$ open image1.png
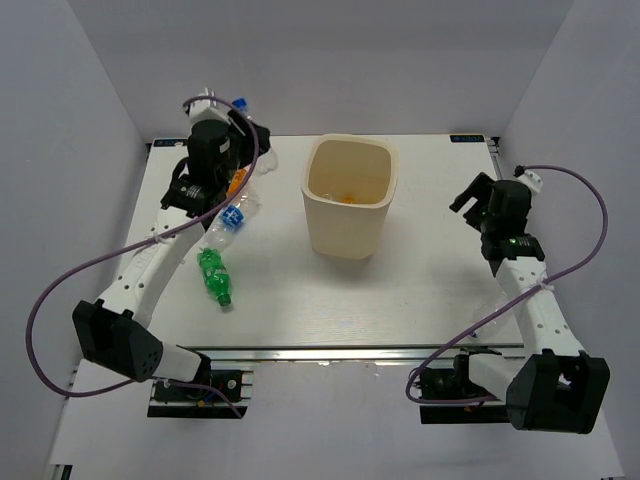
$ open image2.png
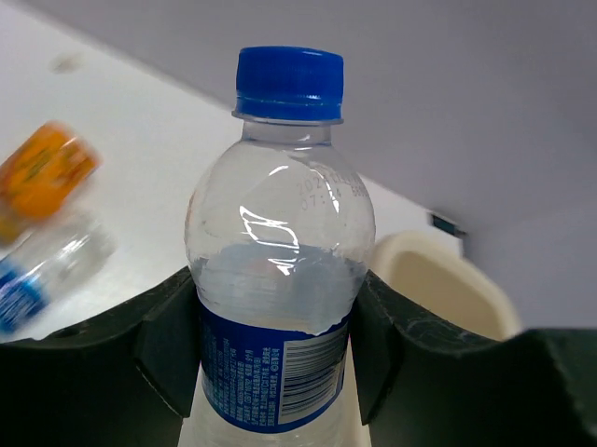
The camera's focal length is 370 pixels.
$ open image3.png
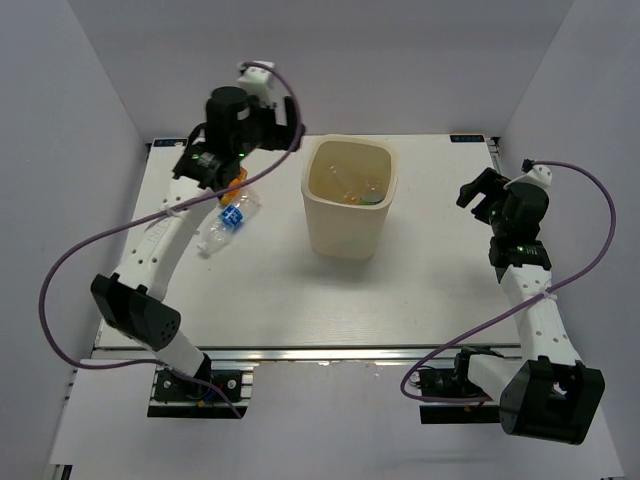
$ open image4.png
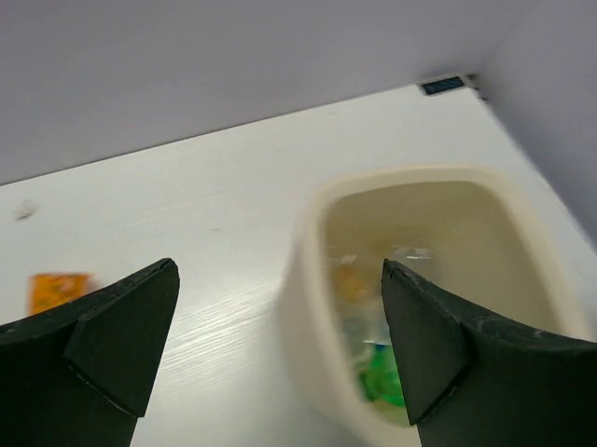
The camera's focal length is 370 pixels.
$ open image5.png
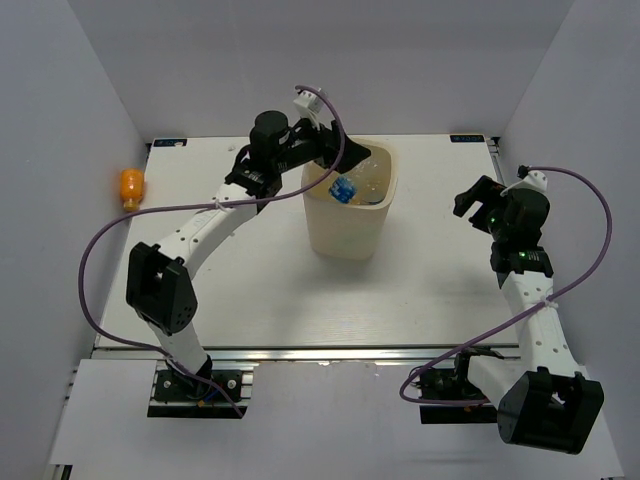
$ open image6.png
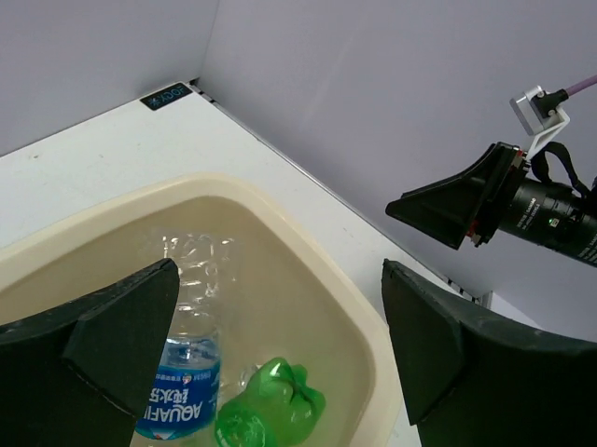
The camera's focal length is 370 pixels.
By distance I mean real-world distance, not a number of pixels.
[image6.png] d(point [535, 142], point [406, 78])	30.7 cm
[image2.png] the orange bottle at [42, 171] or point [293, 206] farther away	The orange bottle at [42, 171]
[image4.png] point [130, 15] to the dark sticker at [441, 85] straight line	59.2 cm
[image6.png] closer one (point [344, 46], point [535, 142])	Point [535, 142]
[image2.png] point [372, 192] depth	71.0 cm
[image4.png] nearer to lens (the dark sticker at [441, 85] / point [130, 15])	Point [130, 15]
